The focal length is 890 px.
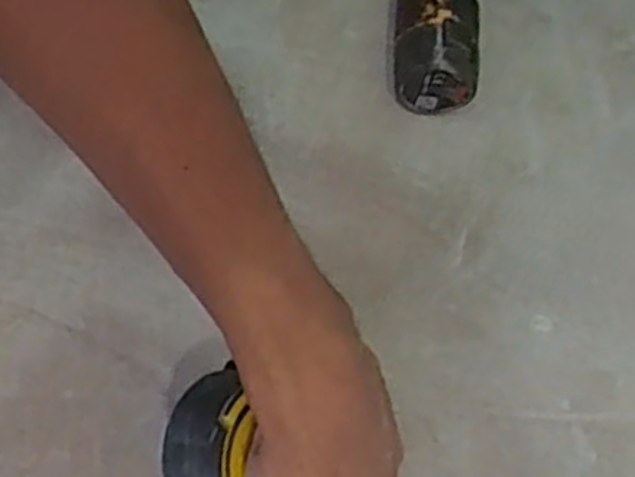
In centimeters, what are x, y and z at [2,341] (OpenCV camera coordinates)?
(-16.5, 5.4, 46.5)

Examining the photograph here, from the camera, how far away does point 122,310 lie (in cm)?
47.5

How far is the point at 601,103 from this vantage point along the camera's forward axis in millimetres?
561

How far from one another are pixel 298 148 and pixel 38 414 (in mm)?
208

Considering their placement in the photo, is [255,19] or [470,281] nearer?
[470,281]

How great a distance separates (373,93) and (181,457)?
0.873 feet

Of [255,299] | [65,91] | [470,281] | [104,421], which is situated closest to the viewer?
[65,91]

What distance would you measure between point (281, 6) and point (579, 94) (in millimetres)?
197

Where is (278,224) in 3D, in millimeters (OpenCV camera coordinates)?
(-14, -5, 317)

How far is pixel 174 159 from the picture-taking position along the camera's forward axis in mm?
285

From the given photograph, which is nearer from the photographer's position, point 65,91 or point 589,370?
point 65,91

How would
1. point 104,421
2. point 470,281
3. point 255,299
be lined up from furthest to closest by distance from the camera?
point 470,281 > point 104,421 > point 255,299

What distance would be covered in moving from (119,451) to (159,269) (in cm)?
9.7

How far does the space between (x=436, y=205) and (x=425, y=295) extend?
0.179 feet

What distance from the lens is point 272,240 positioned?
313mm

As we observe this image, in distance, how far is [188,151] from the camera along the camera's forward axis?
0.289 m

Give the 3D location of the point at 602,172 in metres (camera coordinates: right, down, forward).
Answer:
(0.167, -0.039, 0.535)

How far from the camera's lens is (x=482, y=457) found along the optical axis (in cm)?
46.4

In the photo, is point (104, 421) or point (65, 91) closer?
point (65, 91)

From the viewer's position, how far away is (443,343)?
490 millimetres

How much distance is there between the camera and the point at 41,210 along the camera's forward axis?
0.497 meters

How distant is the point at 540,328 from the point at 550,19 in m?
0.216

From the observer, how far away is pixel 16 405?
1.482ft
